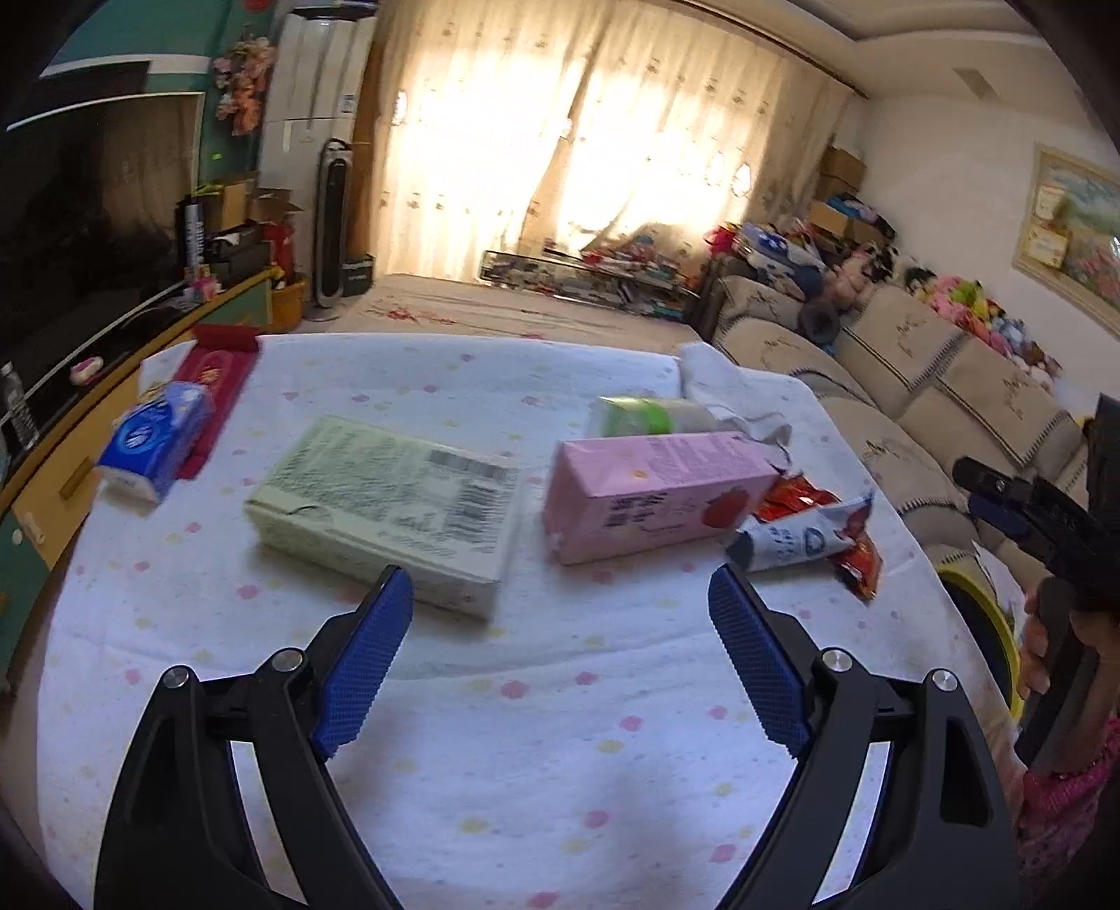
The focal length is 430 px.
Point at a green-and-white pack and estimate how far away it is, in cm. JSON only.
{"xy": [637, 414], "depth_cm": 24.0}
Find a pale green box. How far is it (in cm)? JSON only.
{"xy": [385, 505], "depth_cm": 16.6}
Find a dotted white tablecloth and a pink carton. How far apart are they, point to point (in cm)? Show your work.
Dotted white tablecloth: pixel (560, 700), depth ≈ 14.7 cm
Pink carton: pixel (650, 490), depth ≈ 18.6 cm
Gap in the image plane ≈ 8.9 cm
Depth gap = 18.6 − 14.7 = 3.9 cm
Distance = √(gap in the image plane² + depth gap²) = √(8.9² + 3.9²) = 9.7 cm
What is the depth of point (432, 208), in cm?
225.0
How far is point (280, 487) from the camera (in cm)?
15.9
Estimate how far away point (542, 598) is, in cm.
18.4
